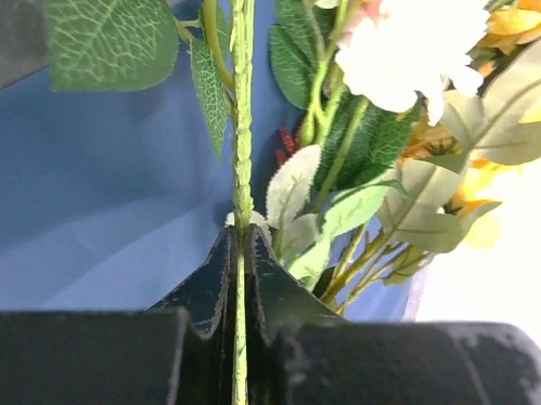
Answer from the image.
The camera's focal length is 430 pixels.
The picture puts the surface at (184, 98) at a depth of 14.1 centimeters.
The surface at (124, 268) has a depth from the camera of 14.8 centimeters.
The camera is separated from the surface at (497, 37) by 22.2 centimeters.
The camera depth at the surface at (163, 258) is 16.2 centimeters.
